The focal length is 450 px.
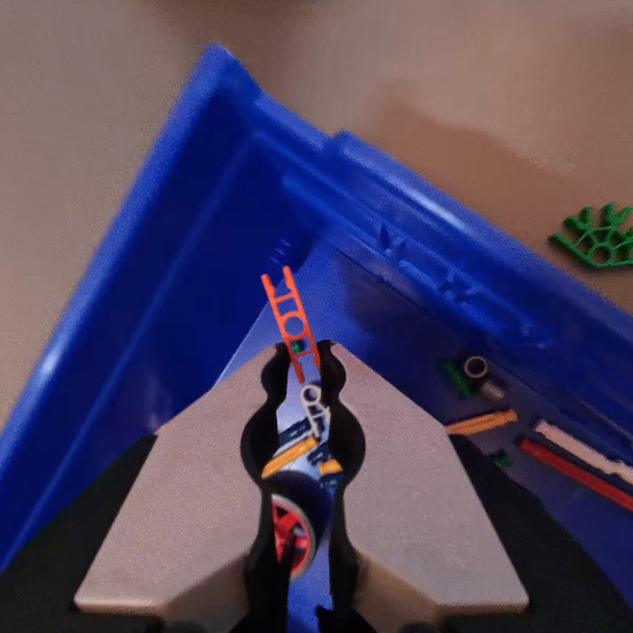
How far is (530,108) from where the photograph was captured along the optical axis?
0.193 metres

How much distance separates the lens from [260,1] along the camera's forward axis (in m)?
0.214

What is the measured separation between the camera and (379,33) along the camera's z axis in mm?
205

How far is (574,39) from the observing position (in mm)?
191

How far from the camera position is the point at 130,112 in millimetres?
224

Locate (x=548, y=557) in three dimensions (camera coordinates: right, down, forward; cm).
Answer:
(3.6, 3.8, 6.4)

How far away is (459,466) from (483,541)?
17mm

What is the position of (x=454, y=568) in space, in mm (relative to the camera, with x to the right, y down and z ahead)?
(21, 39, 62)

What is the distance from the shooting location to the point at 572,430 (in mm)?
182

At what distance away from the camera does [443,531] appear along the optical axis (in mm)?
68

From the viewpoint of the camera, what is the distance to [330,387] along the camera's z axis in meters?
0.121

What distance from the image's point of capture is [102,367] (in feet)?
0.431

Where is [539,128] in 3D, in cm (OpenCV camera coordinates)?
(8.6, -6.8, 19.2)
